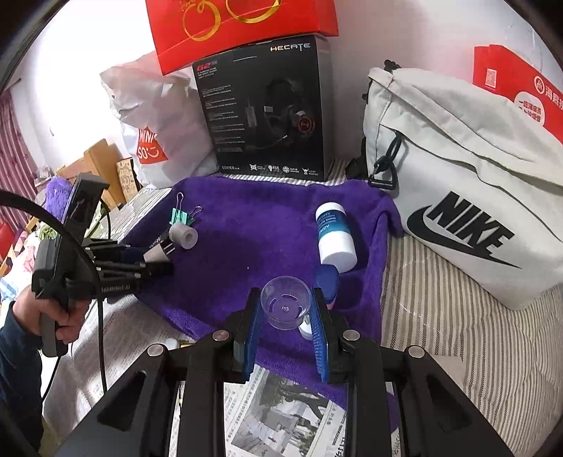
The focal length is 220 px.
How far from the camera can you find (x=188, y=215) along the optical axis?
0.29 metres

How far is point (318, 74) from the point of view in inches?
8.62

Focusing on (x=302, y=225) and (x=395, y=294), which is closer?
(x=395, y=294)

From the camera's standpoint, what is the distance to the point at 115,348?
176mm

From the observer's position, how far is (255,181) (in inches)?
11.78

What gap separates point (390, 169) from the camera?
20.4 centimetres

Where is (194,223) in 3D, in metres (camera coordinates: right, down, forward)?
(-0.138, -0.024, 0.306)

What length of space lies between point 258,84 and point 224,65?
0.222 feet

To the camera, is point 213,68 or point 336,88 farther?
point 336,88

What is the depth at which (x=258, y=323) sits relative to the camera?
0.10 m

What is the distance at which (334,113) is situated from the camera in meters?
0.33

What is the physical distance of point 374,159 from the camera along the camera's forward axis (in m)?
0.23

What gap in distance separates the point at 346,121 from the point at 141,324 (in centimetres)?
44.4

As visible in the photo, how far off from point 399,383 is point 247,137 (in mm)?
367

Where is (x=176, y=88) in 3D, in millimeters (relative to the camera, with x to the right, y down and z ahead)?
(-200, -275, 287)

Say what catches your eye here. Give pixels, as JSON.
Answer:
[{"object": "clear cup", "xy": [286, 307]}]

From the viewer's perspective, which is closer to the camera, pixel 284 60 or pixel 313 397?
pixel 313 397

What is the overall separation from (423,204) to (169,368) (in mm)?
240
